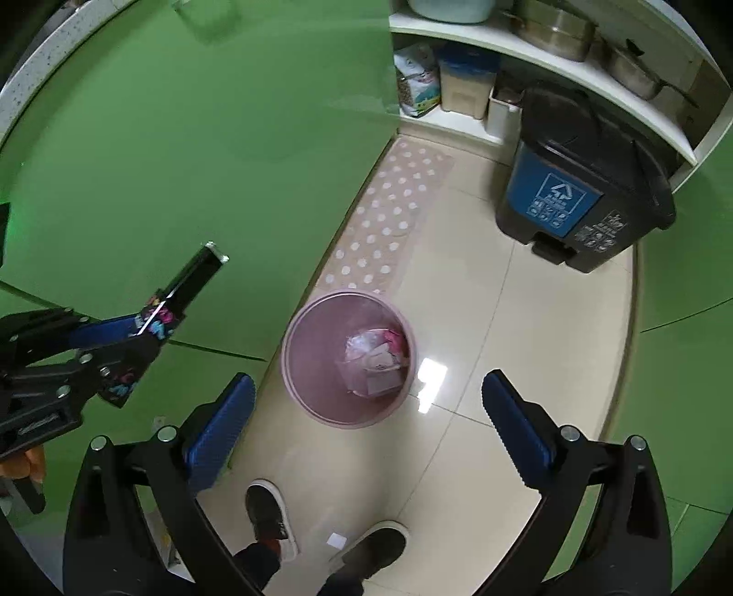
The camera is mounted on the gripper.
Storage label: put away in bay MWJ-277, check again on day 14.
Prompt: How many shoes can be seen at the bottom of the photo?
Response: Two shoes can be seen.

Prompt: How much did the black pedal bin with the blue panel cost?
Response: I can't tell what the bin cost from a photo.

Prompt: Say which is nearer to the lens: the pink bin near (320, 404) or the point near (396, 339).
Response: pink bin

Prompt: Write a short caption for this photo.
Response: A gripper camera looks down at a round container on a tiled kitchen floor between green cabinets.

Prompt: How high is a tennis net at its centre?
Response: A tennis net is 3 feet high at its centre, or about 0.91 metres.

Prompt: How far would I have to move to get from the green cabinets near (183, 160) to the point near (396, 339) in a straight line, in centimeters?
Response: 48.5

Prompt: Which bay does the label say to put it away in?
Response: Bay MWJ-277

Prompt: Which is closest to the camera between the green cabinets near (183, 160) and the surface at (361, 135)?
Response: green cabinets near (183, 160)

